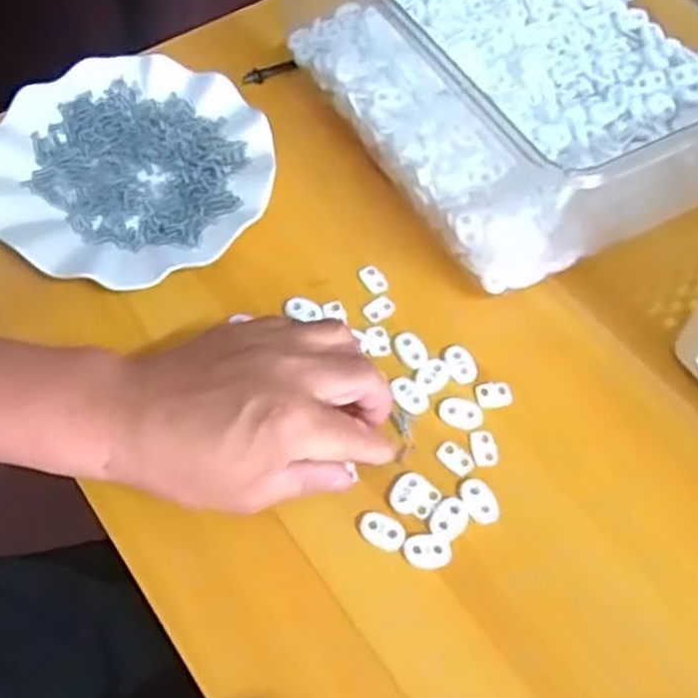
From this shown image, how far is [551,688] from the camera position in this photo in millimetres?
400

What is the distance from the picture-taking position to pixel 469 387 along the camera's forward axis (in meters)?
0.45

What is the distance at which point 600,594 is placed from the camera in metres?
0.42

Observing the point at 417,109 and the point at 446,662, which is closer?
the point at 446,662

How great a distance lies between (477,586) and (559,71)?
370 mm

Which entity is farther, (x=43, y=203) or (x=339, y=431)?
(x=43, y=203)

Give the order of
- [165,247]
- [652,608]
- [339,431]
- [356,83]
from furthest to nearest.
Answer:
[356,83] > [165,247] > [652,608] > [339,431]

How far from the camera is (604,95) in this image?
0.58m

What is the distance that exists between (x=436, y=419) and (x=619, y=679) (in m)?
0.14

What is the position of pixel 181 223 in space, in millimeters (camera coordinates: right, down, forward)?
(-104, -78, 472)

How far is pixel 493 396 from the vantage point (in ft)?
1.49

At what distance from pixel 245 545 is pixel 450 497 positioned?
108 mm

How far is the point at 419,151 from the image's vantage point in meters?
0.48

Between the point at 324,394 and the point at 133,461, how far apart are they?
9.4cm

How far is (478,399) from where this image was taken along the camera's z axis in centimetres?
45.3

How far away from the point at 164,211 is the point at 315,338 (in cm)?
15.9

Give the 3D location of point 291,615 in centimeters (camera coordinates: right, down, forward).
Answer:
(-3.1, 13.1, 40.3)

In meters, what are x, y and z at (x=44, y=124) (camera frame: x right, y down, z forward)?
(-0.205, -0.152, 0.500)

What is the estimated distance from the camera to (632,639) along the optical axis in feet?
1.33

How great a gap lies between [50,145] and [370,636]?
1.173ft

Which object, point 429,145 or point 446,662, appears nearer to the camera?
point 446,662

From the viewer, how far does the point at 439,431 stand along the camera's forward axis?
441 mm

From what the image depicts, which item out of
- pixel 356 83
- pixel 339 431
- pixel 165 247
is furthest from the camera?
pixel 356 83
